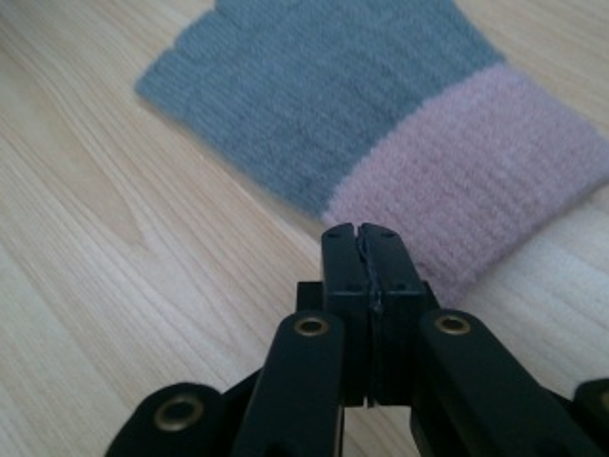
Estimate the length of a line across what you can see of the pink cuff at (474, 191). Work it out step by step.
Physical size ≈ 5.2 cm
Edges: (414, 113), (516, 246)
Apparent size = sqrt((516 - 414)^2 + (246 - 113)^2) = 168 px
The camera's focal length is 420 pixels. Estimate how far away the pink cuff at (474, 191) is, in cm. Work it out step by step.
Distance = focal length * physical size / apparent size = 420 * 5.2 / 168 = 13.0 cm
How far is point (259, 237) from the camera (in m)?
0.146
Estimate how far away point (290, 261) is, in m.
0.142
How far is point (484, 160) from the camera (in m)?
0.122
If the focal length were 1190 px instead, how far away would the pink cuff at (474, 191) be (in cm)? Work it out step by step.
Distance = focal length * physical size / apparent size = 1190 * 5.2 / 168 = 36.8 cm
